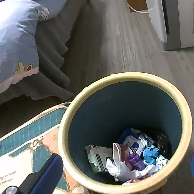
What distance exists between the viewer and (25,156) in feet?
1.24

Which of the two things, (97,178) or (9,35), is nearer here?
(97,178)

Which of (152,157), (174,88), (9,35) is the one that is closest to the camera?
(174,88)

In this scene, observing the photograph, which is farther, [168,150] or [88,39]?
[88,39]

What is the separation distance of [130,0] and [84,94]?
114.2 cm

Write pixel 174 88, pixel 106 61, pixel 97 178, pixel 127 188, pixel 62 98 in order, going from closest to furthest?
pixel 127 188 → pixel 174 88 → pixel 97 178 → pixel 62 98 → pixel 106 61

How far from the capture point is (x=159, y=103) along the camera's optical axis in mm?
368

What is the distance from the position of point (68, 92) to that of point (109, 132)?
34.7 centimetres

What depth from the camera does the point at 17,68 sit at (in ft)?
1.66

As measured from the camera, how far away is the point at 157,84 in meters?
0.33

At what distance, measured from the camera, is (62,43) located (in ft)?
2.72

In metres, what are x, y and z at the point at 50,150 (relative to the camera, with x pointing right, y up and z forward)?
(-0.107, -0.116, 0.355)

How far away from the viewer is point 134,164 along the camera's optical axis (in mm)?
395

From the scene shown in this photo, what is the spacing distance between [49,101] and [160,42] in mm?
666

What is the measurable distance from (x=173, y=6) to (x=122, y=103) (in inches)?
20.87

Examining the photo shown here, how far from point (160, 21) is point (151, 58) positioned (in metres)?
0.20

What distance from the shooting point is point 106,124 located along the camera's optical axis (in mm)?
452

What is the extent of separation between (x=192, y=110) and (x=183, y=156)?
38.5cm

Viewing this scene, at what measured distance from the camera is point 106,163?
0.38m

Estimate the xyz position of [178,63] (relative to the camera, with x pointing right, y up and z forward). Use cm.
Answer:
(37.6, 16.6, 70.7)

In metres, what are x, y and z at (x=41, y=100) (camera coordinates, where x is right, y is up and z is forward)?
(-0.306, -0.016, 0.886)

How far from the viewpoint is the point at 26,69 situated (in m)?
0.51

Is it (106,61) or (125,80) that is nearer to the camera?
(125,80)
